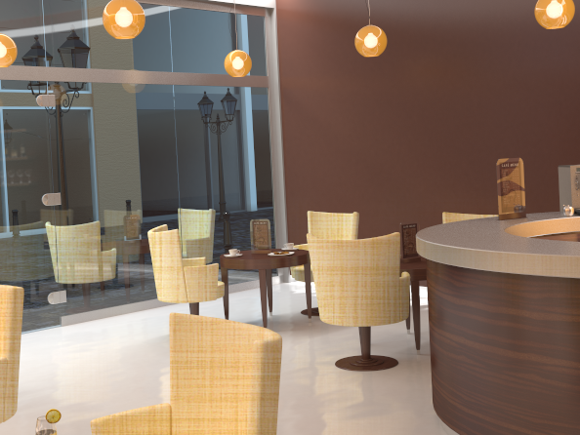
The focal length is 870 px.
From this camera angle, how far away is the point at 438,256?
4633mm

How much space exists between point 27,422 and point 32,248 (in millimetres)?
3307

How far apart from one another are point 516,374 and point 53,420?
2373mm

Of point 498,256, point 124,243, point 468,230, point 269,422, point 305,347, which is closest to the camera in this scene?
point 269,422

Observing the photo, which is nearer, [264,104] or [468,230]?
[468,230]

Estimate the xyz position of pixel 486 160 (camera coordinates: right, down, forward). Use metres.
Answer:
(1.99, -0.58, 8.86)

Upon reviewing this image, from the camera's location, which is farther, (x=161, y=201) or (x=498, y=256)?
(x=161, y=201)

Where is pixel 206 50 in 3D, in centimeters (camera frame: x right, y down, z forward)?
(-99, -198, 1015)

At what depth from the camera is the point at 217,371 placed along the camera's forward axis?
3.30 meters

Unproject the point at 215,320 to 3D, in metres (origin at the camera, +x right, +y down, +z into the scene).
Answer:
(-0.29, 0.39, 3.32)

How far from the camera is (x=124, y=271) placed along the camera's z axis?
9342 millimetres

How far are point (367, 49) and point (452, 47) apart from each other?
155cm

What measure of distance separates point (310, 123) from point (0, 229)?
13.4 feet

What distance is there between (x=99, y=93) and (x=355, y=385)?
4.62 metres

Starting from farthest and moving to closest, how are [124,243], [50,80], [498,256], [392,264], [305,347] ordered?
[124,243]
[50,80]
[305,347]
[392,264]
[498,256]

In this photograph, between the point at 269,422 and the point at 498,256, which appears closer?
the point at 269,422

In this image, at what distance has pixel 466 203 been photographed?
9121 millimetres

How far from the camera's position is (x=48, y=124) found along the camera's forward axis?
28.3 feet

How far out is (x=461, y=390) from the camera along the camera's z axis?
4.62 m

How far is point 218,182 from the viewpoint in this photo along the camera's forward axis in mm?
10315

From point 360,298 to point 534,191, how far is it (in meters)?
2.92

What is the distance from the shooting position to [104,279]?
9.16m

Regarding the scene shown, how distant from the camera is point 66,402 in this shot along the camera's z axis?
5942mm
